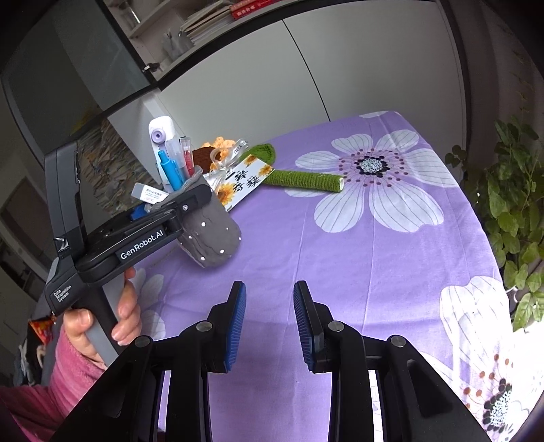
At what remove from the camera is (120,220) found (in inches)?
6.66

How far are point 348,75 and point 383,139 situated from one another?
354 millimetres

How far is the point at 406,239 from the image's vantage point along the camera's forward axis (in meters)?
0.171

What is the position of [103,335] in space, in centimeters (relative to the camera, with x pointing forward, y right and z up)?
(11.9, -14.1, -8.7)

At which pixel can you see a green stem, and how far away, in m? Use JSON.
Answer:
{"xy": [303, 179], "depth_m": 0.275}

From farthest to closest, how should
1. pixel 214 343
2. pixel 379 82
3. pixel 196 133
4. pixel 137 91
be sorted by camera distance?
pixel 196 133
pixel 137 91
pixel 379 82
pixel 214 343

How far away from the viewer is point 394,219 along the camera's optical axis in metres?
0.193

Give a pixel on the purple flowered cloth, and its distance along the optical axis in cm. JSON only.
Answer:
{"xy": [340, 258], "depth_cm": 19.4}

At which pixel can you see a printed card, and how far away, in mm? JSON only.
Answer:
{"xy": [245, 184], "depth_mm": 323}

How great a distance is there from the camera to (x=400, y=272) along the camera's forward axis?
15.5 centimetres

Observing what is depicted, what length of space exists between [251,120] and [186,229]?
0.582 meters

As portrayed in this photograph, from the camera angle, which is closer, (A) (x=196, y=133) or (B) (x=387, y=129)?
(B) (x=387, y=129)

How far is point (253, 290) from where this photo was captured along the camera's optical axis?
21.5cm

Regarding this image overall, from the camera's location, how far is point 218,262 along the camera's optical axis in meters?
0.224

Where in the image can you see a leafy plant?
(510, 211)

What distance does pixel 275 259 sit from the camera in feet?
0.756

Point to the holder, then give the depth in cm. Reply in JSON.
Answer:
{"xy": [211, 235], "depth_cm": 20.4}

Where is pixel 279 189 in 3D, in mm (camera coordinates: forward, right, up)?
(317, 15, 66)

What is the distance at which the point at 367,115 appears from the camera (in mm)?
369

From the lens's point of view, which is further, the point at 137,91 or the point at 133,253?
the point at 137,91

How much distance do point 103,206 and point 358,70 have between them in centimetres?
175.8

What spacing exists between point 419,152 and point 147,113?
80.9 centimetres
